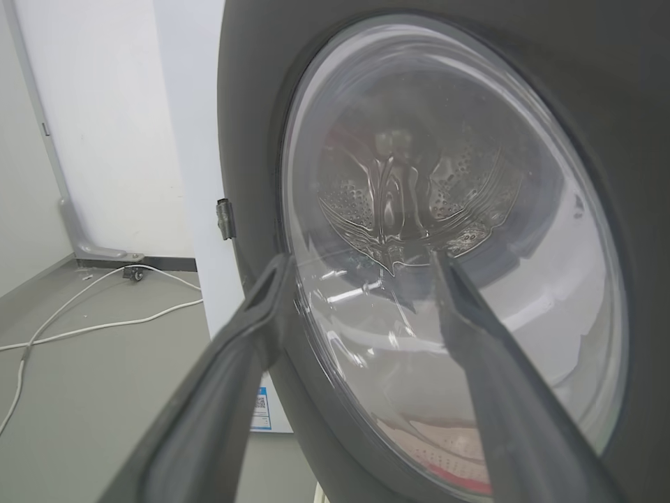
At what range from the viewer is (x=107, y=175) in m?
1.066

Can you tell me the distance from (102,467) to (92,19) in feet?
3.280

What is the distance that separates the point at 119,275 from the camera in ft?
3.886

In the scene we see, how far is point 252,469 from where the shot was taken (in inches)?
23.65

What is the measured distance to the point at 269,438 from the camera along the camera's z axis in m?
0.649

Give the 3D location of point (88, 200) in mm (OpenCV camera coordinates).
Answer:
(-754, -158, 1109)

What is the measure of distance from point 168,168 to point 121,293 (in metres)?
0.408

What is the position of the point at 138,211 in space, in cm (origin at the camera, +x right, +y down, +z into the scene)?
(-60.7, -12.5, 111.6)

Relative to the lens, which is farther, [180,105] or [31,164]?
[31,164]

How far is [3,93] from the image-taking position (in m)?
0.886

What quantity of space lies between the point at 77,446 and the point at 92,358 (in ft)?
0.813

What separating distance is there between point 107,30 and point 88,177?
423 mm

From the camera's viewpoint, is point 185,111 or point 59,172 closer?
point 185,111

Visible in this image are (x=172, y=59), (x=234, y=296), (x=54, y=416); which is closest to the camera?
(x=172, y=59)

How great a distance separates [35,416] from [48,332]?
295 millimetres

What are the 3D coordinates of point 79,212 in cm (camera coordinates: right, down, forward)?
(-79.7, -12.2, 113.3)

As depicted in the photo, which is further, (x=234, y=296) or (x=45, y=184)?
(x=45, y=184)

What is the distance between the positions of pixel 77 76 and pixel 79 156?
22.3 cm

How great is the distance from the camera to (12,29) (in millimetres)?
878

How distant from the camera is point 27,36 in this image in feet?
2.947

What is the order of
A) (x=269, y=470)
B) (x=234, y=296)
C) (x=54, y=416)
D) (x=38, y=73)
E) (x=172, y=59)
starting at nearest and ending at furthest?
(x=172, y=59) < (x=234, y=296) < (x=269, y=470) < (x=54, y=416) < (x=38, y=73)

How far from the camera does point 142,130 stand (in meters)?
0.991

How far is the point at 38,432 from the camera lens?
0.681 meters
